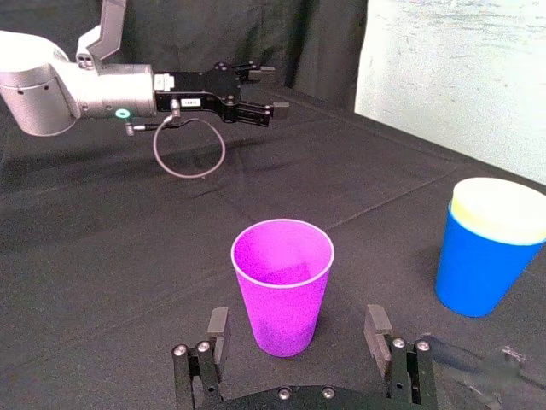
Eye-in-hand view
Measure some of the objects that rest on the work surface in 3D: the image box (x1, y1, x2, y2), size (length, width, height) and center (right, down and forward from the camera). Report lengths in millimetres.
- purple plastic cup: [231, 219, 334, 357], [63, 62, 84], [8, 61, 228] mm

